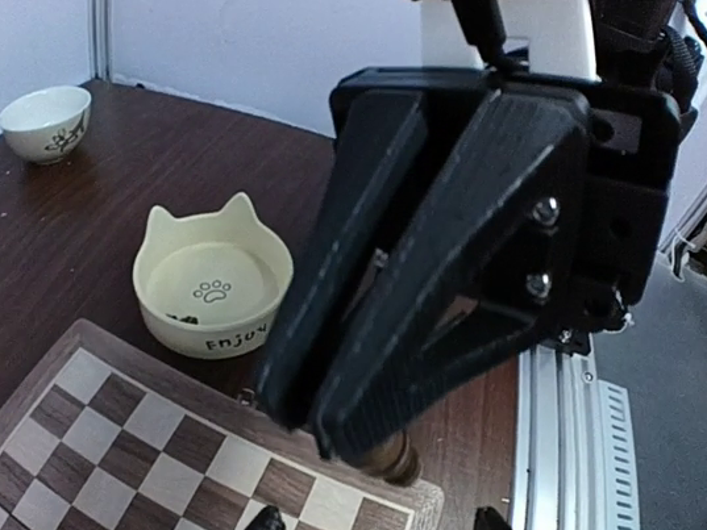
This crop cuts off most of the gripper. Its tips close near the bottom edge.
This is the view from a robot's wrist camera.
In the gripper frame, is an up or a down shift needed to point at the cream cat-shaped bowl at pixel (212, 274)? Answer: down
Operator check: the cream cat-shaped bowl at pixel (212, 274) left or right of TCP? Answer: left
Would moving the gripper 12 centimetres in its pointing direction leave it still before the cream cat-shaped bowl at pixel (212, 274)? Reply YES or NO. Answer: YES
